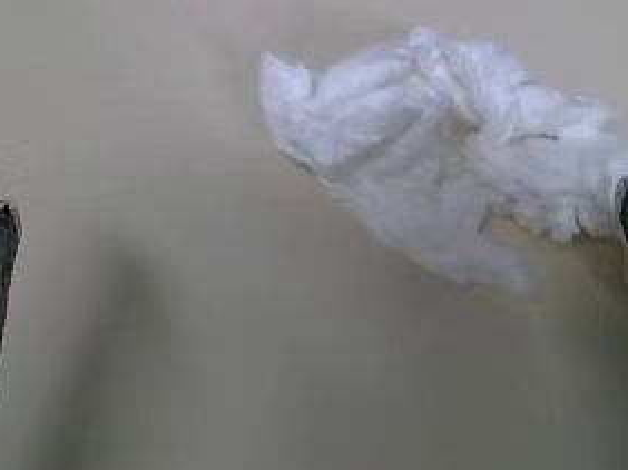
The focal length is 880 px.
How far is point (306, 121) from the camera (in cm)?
13.2
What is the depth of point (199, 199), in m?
0.14
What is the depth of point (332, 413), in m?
0.12
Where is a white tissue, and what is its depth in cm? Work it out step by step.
Position in the image: (428, 132)
Endpoints: (294, 65), (609, 237)
Span in pixels = √((609 − 294)² + (237 − 65)²) = 359 px
True span ≈ 5.3 cm
Distance from the camera = focal length × true span / span in pixels = 880 × 5.3 / 359 = 13.0 cm
